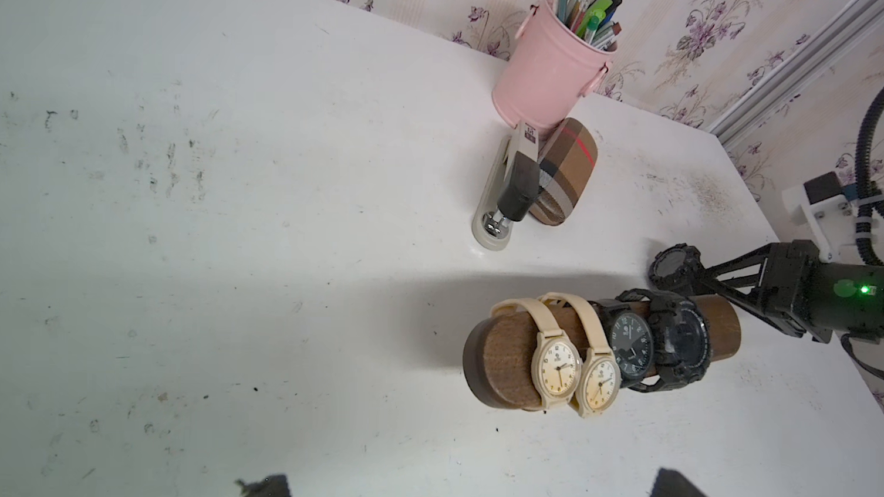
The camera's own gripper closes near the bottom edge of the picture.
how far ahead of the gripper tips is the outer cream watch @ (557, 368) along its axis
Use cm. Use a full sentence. For the fingertips to be even with the outer cream watch @ (557, 368), the arm must advance 10.8 cm.
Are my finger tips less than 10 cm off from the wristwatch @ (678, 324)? No
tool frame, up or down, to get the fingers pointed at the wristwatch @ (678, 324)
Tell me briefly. Go down.
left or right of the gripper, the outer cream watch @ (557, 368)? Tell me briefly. The outer cream watch @ (557, 368) lies to the gripper's right.
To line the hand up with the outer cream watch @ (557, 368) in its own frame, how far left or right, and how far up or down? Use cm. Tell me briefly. Move 4.6 cm right and 5.5 cm down.
